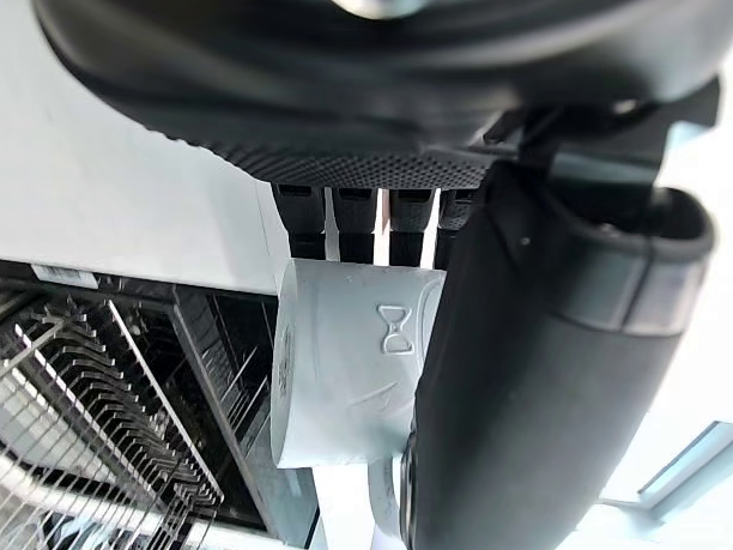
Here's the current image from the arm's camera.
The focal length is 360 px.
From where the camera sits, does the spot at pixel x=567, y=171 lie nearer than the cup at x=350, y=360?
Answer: Yes.
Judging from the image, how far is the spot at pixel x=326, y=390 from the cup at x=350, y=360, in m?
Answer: 0.011 meters.
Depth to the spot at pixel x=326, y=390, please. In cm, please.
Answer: 10.0 centimeters.
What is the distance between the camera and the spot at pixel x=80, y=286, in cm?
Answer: 34.5 centimeters.
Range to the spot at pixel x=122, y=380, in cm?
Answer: 46.2 centimeters.
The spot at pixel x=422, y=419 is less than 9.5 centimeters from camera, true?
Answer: Yes.
